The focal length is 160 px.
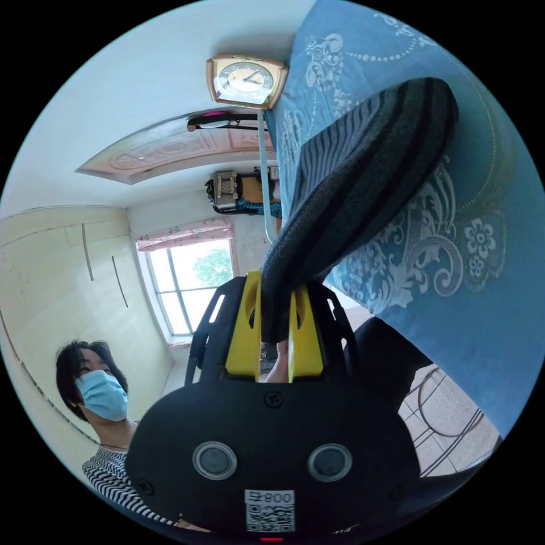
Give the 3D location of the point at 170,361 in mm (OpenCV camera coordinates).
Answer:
(-3101, 2489, 3746)

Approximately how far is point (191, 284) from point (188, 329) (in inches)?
54.51

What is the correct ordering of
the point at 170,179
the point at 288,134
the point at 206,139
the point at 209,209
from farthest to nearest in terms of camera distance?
1. the point at 209,209
2. the point at 170,179
3. the point at 206,139
4. the point at 288,134

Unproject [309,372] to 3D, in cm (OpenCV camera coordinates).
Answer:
(1.4, 4.0, 6.0)

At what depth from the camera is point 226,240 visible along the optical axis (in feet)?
10.78

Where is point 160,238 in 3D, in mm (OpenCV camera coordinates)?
(-2425, -821, 2825)

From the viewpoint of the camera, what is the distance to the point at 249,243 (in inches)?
130.65

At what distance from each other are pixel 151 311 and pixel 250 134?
14.258ft

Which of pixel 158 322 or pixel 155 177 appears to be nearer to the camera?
pixel 155 177

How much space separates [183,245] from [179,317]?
80.62 inches

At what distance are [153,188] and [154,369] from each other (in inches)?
160.59

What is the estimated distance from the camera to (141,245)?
2826 mm

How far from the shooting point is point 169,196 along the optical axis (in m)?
2.62

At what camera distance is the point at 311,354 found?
0.07m

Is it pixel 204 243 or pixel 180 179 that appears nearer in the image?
pixel 180 179

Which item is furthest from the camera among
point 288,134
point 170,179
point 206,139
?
point 170,179

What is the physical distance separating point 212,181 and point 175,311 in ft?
11.16

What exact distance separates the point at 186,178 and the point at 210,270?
204.6 centimetres

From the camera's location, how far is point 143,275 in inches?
122.27

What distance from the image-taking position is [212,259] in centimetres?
341.2

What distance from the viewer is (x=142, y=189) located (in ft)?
6.26

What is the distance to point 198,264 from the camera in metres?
3.41
